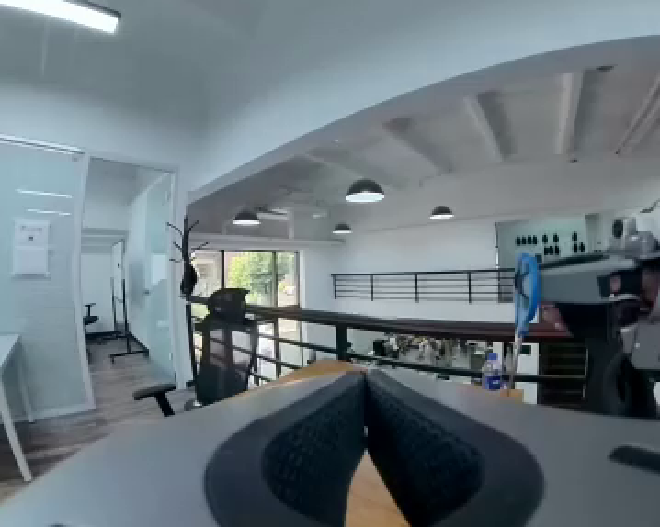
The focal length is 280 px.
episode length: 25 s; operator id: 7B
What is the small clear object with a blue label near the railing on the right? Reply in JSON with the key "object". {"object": "plastic bottle"}
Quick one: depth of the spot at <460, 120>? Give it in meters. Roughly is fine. Its depth is about 4.3 meters.
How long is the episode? 25 s
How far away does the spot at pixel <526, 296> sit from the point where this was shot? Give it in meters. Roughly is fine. 0.2 meters or so.
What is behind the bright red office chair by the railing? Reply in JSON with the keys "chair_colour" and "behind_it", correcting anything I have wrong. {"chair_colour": "black, not red", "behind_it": "a dark railing and large windows"}
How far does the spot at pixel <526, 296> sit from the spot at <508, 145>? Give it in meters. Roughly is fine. They're about 6.8 meters apart.
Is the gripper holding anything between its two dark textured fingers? No, the gripper isn't holding anything.
